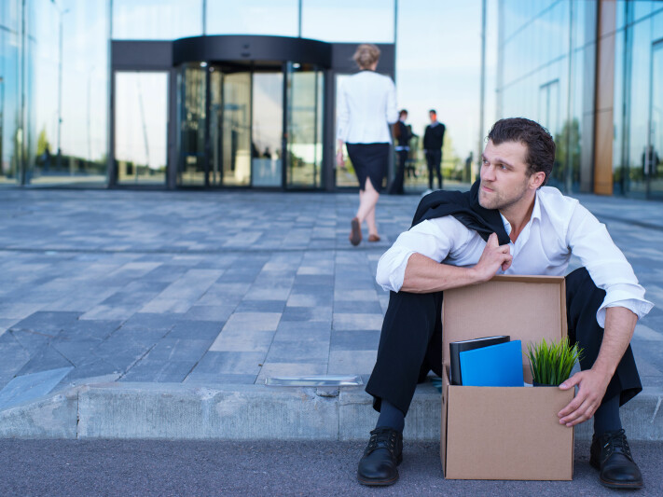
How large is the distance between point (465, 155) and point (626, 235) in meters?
10.1

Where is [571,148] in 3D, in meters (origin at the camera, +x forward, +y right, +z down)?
(18.57, 5.78, -2.41)

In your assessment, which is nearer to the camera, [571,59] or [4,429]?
[4,429]

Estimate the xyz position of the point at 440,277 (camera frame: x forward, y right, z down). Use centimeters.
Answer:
(258, 36, 10)

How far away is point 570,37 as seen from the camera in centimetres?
1826

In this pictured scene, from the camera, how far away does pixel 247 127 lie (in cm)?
1808

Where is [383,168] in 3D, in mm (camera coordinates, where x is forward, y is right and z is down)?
(7638, 516, -793)

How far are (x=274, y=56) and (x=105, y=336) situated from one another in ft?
45.1

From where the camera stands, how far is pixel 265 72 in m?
18.1

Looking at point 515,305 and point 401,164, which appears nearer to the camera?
point 515,305

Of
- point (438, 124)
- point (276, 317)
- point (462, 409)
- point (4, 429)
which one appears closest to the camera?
point (462, 409)

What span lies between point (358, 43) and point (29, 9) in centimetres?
757

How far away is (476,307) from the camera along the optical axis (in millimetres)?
2671

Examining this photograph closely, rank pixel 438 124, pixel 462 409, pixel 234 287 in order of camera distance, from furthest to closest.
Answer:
pixel 438 124, pixel 234 287, pixel 462 409

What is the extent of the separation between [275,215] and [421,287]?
8.49 m

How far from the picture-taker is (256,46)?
54.8 ft

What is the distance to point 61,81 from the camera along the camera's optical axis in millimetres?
18172

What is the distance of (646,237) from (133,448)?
22.8ft

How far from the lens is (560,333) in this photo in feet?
8.65

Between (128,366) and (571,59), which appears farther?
(571,59)

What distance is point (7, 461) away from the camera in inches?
105

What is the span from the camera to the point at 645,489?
2.44m

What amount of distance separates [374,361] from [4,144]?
52.4ft
